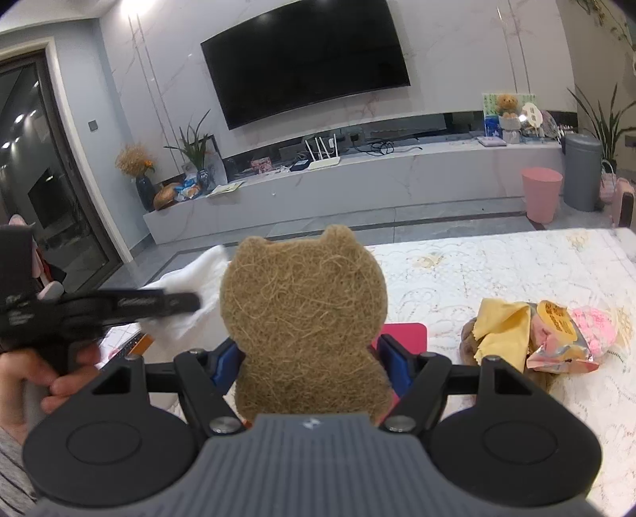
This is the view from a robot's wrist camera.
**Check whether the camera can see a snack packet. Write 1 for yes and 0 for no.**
1

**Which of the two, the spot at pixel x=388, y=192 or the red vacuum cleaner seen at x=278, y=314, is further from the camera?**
This image doesn't seem to have a red vacuum cleaner in it.

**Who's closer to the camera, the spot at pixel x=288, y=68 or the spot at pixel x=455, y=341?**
The spot at pixel x=455, y=341

